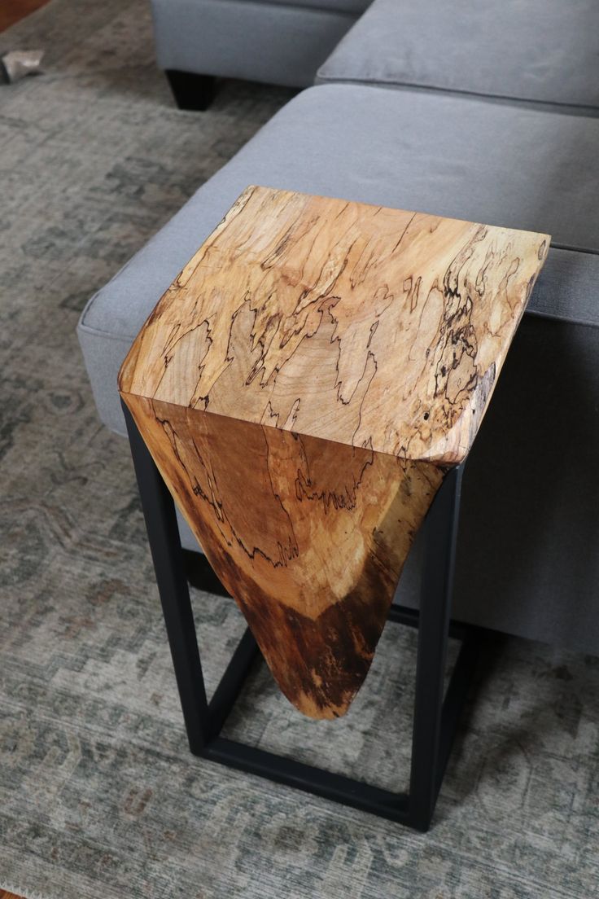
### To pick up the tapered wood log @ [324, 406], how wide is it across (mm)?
325 millimeters

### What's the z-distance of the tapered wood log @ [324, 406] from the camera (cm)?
127.6 centimeters

